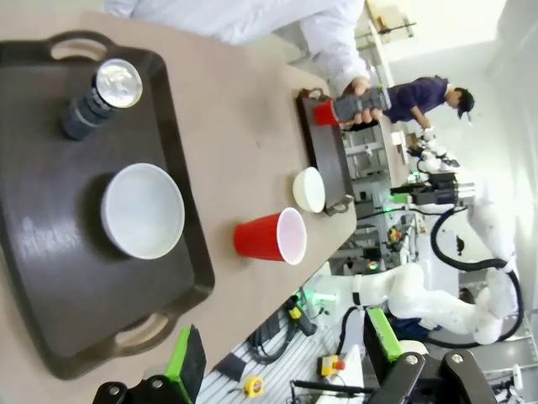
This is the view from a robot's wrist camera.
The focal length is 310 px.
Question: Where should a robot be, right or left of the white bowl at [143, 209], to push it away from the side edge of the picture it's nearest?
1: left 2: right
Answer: 1

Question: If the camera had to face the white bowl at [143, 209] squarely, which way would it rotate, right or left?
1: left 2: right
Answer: 1

